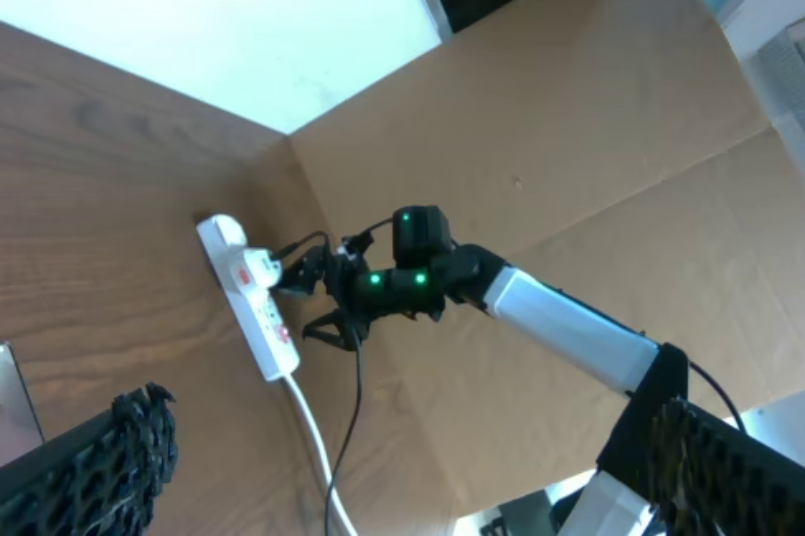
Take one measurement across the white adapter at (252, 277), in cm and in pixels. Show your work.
Real span ≈ 20.5 cm
Opposite edges: (223, 215), (295, 369)
Span in the image = sqrt((295 - 223)^2 + (369 - 215)^2) = 170 px
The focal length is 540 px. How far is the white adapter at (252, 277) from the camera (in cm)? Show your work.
Distance from the camera = focal length * real span / span in the image = 540 * 20.5 / 170 = 65.1 cm
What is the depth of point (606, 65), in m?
0.92
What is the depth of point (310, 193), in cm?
106.5
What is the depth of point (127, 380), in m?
0.45
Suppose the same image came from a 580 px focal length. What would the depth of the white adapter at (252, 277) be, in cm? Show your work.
Distance from the camera = focal length * real span / span in the image = 580 * 20.5 / 170 = 69.9 cm
